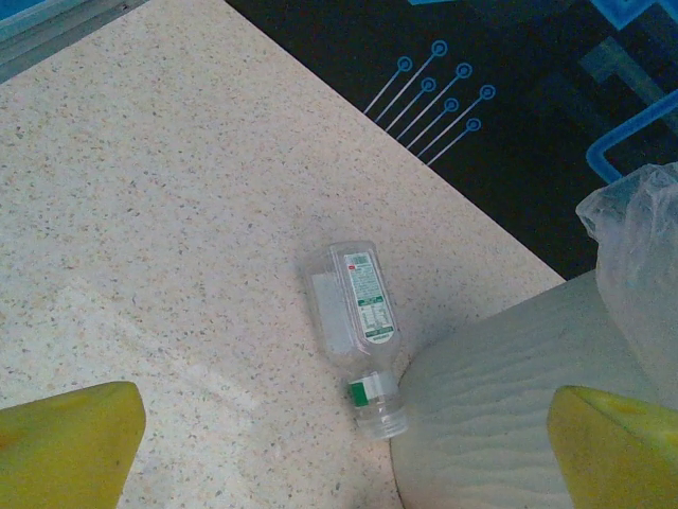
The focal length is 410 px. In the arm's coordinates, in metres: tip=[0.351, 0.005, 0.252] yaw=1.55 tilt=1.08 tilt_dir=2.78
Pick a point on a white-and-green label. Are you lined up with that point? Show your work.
White-and-green label: at (368, 292)
Where the gripper would land, going straight down: (155, 455)
Gap right in the picture: about 0.130 m
Gap up in the picture: about 0.125 m
Picture right, in the arm's axes = (cos(yaw), sin(yaw)) = (cos(1.55), sin(1.55)) = (0.021, 1.000)
Picture up, in the arm's axes = (-sin(yaw), cos(yaw)) = (-1.000, 0.021)
Move = gap right * picture right + gap up * picture up = 0.130 * (0.021, 1.000) + 0.125 * (-1.000, 0.021) = (-0.122, 0.133) m
Target = tip + move = (0.351, 0.005) + (-0.122, 0.133) = (0.229, 0.138) m
Length of the move = sqrt((-0.122)^2 + 0.133^2) = 0.180 m
Lined up (within 0.02 m)? 0.180 >= 0.02, so no
